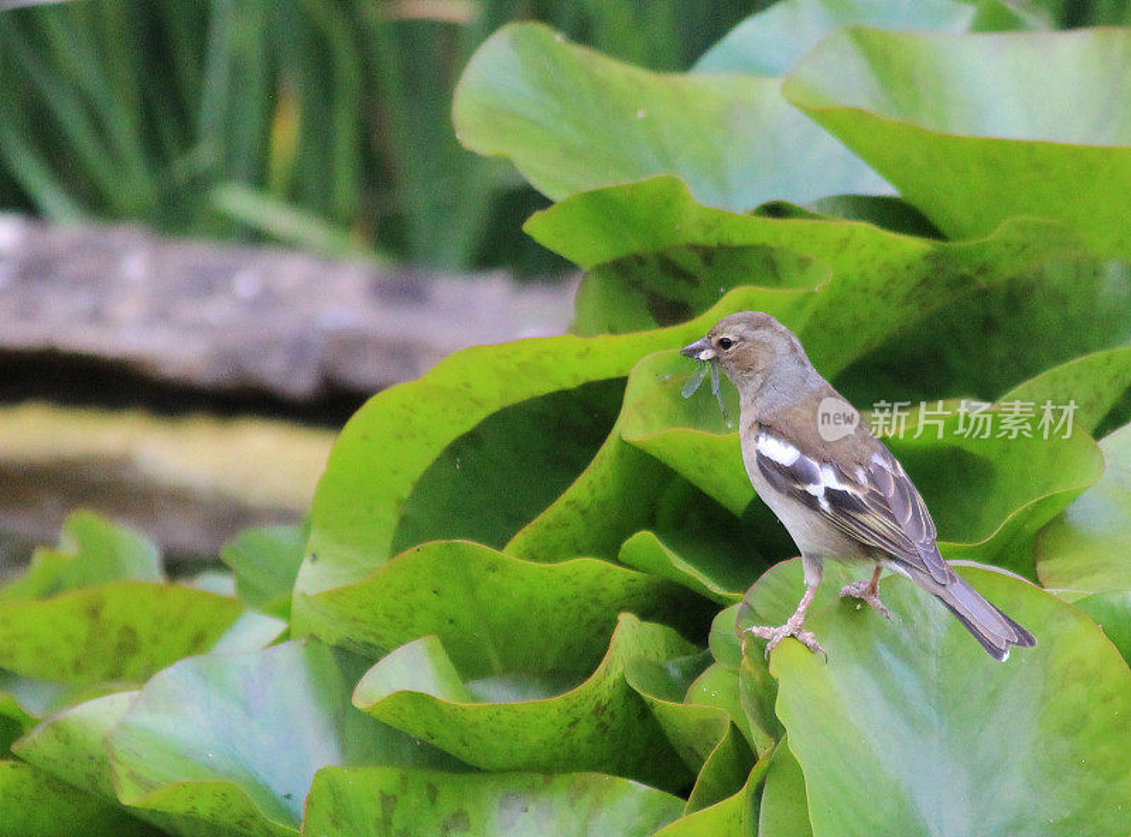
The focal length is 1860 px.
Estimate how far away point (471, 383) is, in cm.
56.3
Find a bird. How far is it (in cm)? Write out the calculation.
Position in the image: (833, 481)
Endpoints: (714, 325), (997, 659)
Apparent span = sqrt((997 - 714)**2 + (659 - 325)**2) = 438 px
Real span ~ 13.5 cm
Distance = focal length * real span / apparent span = 1860 * 13.5 / 438 = 57.3 cm
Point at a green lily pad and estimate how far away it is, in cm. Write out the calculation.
Position in the image: (848, 289)
Endpoints: (526, 229), (1128, 327)
Apparent span = sqrt((1128 - 526)**2 + (327 - 229)**2) = 610 px
Real span ~ 19.9 cm
Distance = focal length * real span / apparent span = 1860 * 19.9 / 610 = 60.7 cm
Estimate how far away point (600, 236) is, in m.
0.61
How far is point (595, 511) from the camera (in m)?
0.56
